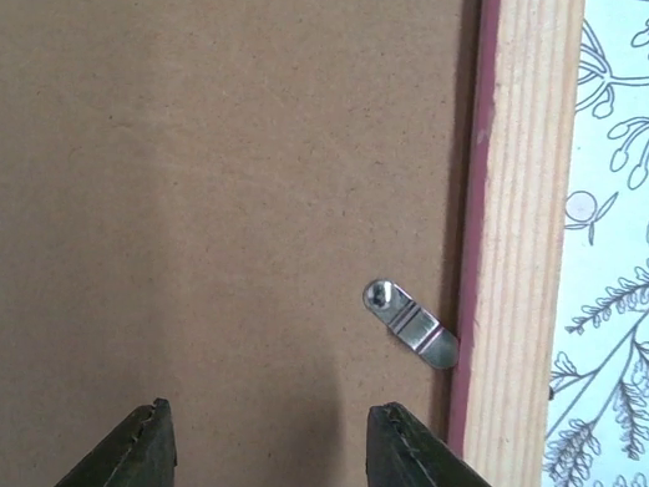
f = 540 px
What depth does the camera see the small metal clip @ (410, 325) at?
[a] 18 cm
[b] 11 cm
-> [b]
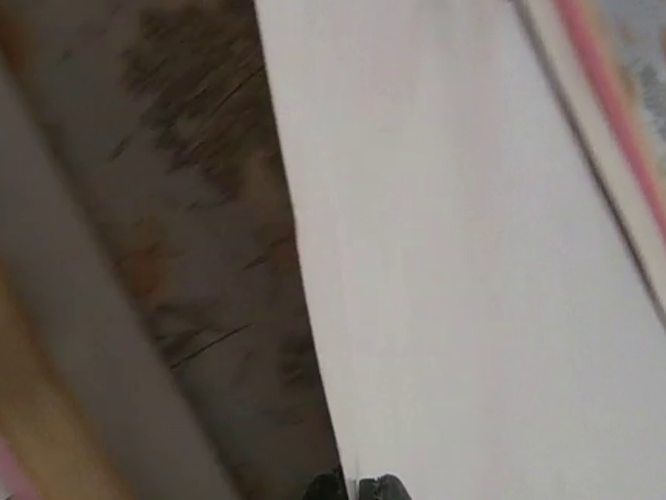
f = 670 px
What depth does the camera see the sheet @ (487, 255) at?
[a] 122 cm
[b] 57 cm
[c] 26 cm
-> [c]
